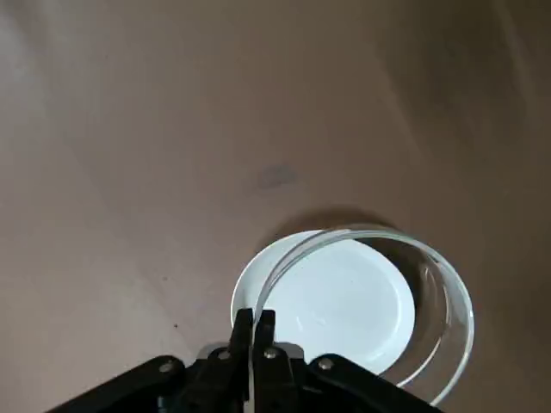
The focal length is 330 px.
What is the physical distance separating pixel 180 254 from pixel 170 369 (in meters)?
0.254

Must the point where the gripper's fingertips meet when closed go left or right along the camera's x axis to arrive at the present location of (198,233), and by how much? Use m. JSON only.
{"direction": "left", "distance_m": 0.071}

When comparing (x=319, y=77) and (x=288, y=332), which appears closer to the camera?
(x=319, y=77)

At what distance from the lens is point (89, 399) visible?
0.088 metres

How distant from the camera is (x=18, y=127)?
0.331m

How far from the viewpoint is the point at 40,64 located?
315 mm

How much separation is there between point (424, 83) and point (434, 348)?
240mm

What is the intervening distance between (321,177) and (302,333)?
0.165m

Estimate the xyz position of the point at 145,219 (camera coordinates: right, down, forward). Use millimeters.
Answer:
(-134, 12, 340)

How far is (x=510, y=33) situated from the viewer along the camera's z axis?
0.892ft

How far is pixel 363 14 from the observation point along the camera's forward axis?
0.279 meters

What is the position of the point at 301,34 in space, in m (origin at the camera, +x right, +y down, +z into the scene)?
(0.022, -0.150, 0.287)

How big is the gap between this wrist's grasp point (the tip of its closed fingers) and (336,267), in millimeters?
185

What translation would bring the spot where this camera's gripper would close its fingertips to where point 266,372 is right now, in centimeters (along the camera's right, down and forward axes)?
(0.6, -0.6, -5.7)

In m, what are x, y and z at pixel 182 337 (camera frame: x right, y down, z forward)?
(-0.104, 0.144, 0.369)

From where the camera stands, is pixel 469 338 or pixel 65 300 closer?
pixel 469 338

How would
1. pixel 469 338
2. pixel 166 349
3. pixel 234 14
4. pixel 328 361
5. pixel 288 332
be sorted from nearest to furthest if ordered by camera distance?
pixel 328 361 → pixel 469 338 → pixel 234 14 → pixel 288 332 → pixel 166 349

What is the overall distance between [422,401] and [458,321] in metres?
0.241

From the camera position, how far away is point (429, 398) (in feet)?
0.912

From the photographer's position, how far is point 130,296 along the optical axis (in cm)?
36.3

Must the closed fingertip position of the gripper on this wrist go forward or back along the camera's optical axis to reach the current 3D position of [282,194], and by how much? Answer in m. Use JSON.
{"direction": "forward", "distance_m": 0.165}

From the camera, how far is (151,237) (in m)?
0.345

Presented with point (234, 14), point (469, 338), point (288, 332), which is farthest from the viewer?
point (288, 332)

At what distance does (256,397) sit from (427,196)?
10.85 inches

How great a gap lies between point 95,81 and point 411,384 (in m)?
0.405

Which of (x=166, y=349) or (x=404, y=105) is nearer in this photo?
(x=404, y=105)

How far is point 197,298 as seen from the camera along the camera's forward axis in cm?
35.6
